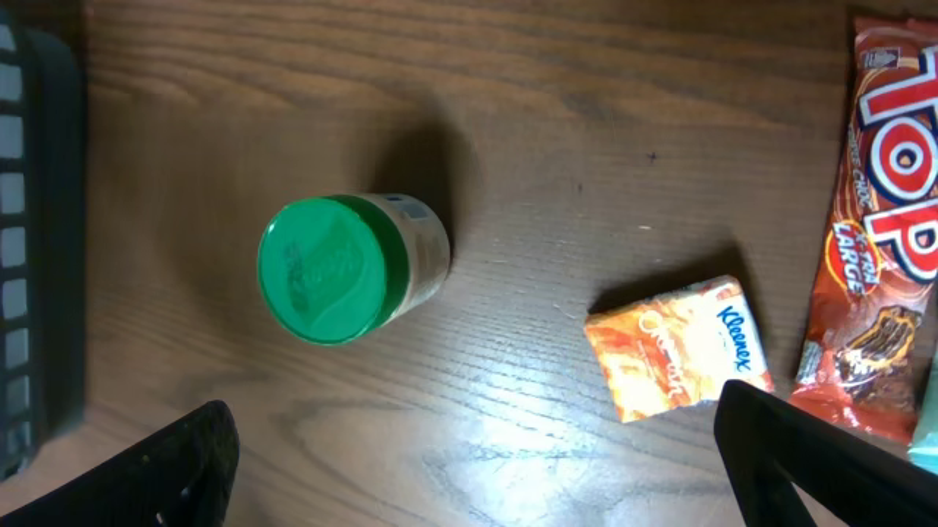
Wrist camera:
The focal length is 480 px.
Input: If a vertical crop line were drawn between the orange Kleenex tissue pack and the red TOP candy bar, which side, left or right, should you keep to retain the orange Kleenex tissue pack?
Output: left
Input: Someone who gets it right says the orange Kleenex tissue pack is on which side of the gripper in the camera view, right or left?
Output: right
